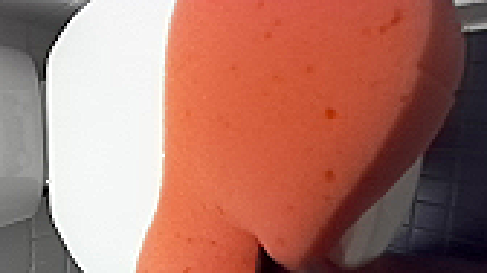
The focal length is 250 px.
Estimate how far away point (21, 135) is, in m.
0.460
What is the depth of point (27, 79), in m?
0.477
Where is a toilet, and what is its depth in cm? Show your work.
Position in the image: (21, 178)
Edges: (21, 53), (21, 219)
Size in the image = 219 - 53 = 166 px
Real size: about 32.5 cm
Distance = focal length * real size / size in the image = 250 * 32.5 / 166 = 48.9 cm
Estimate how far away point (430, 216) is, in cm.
51.1
